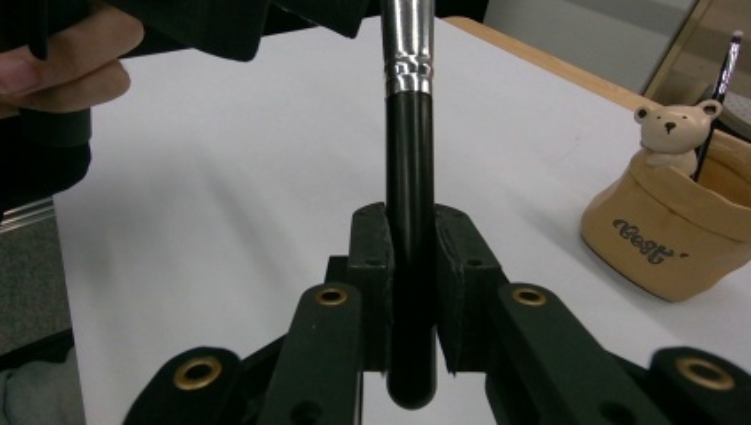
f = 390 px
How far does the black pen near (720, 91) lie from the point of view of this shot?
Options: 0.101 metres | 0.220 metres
0.220 metres
